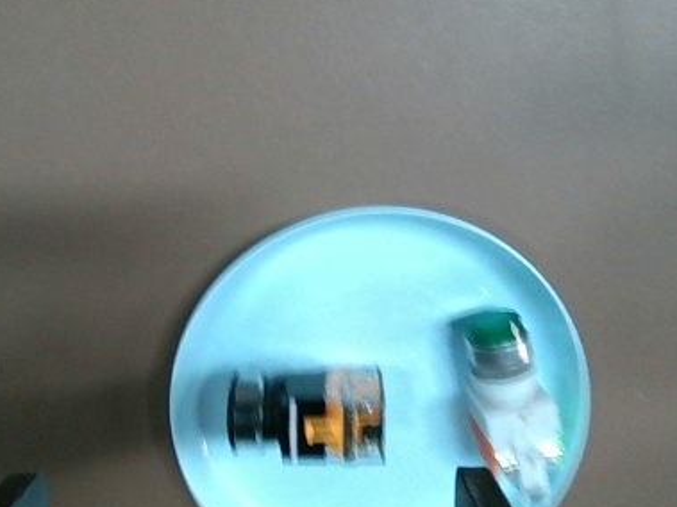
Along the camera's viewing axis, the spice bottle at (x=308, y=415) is 29 cm out.
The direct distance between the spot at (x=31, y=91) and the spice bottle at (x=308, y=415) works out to 18 cm.
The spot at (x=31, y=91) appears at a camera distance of 28 cm.
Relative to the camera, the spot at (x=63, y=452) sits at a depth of 32 cm.
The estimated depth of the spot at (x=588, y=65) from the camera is 30 cm.
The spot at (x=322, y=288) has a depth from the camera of 31 cm.
